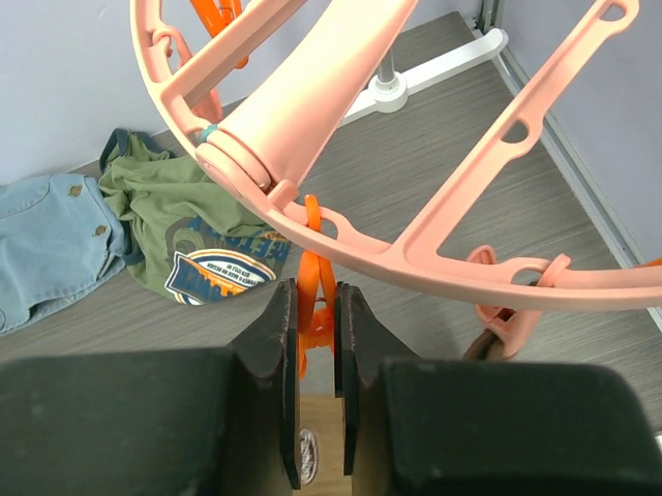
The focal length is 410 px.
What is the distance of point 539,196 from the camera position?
20.39 inches

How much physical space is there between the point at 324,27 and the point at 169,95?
6.1 cm

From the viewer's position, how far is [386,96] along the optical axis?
23.11 inches

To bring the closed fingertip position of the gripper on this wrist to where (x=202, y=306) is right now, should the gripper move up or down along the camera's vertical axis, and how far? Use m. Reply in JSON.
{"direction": "down", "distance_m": 0.064}

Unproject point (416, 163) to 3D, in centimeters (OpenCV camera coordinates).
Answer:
(11.8, -11.8, 57.1)

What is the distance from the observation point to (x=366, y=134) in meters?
0.60

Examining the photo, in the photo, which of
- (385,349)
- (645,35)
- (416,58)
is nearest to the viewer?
(385,349)

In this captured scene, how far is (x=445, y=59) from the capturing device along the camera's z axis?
59.6 cm

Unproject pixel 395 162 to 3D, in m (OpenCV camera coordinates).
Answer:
(0.090, -0.121, 0.578)

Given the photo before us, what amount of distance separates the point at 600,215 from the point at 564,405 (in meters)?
0.56

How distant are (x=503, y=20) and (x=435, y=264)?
0.67 metres

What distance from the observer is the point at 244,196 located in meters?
0.12

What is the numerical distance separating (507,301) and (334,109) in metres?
0.08

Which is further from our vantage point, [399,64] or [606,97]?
[399,64]

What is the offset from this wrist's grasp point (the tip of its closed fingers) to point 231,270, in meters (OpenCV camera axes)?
(-0.129, 0.011, 0.377)

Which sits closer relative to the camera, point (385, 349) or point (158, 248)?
point (385, 349)

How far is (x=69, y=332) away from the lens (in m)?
0.60

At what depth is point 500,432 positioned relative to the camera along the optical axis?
30mm

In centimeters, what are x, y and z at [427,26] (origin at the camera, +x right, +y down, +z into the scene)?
(15.4, -35.9, 65.1)

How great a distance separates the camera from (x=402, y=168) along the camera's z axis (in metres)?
0.57

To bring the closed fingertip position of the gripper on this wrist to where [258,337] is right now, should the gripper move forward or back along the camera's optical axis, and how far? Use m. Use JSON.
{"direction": "back", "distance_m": 0.055}

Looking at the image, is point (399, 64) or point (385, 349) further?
point (399, 64)

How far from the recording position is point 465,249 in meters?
0.52

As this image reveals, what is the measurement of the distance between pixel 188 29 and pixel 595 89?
1.725 ft

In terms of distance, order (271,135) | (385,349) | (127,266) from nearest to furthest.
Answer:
(385,349), (271,135), (127,266)

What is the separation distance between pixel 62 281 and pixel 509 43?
0.78m

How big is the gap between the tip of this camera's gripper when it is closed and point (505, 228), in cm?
42.8
